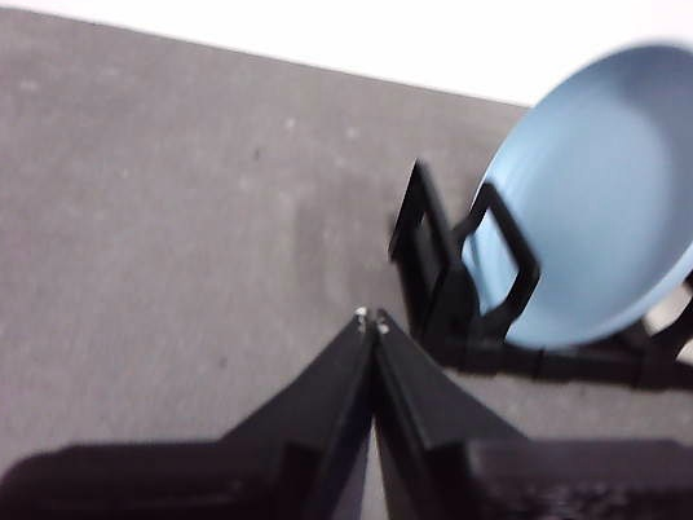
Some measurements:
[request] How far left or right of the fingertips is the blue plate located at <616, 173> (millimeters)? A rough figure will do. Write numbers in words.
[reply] right by one hundred fifty-eight millimetres
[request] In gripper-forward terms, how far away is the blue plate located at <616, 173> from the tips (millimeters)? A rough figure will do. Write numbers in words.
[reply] two hundred fifty-one millimetres
